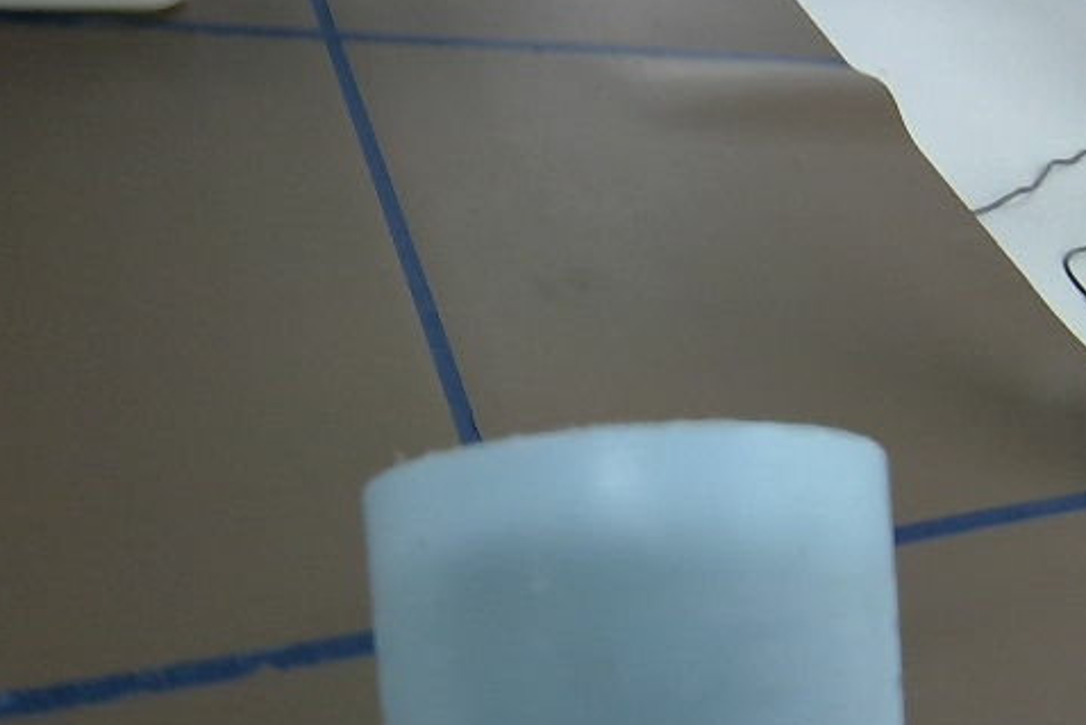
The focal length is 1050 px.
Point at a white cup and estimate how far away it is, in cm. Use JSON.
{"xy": [639, 628], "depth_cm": 9.8}
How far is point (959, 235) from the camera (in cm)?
68.5
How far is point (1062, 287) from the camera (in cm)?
87.7
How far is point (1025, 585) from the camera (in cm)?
49.6
